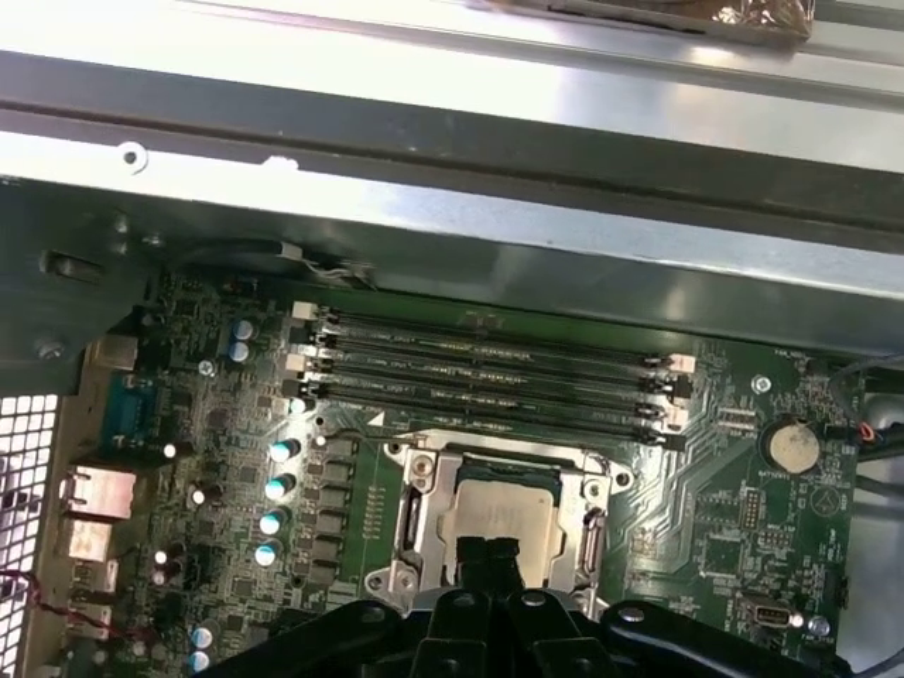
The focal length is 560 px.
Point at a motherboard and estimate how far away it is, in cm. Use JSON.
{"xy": [305, 441], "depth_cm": 23.0}
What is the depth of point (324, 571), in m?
0.224
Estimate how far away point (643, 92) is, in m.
0.261
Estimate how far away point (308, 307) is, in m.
0.216
